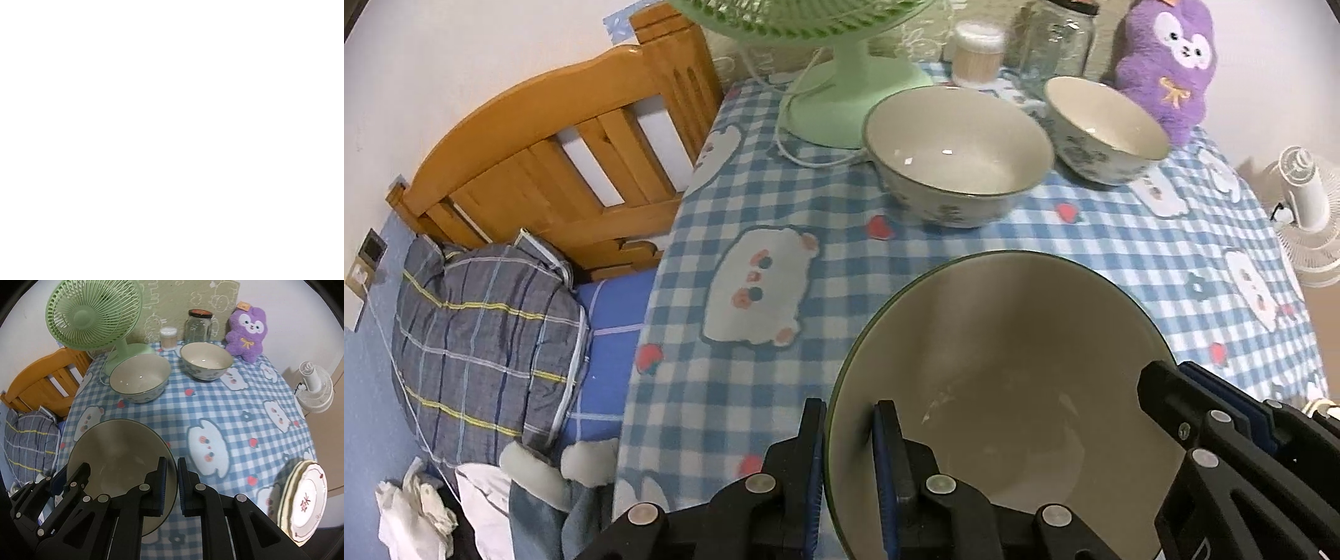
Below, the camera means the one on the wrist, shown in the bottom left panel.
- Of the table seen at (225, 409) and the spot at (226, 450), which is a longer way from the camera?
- the table seen at (225, 409)
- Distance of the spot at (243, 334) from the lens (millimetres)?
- 293 mm
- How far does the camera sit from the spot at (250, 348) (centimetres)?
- 31.7 cm
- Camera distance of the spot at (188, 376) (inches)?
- 12.7 in
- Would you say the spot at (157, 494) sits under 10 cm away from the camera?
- yes
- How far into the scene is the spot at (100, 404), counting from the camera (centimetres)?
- 29.4 cm
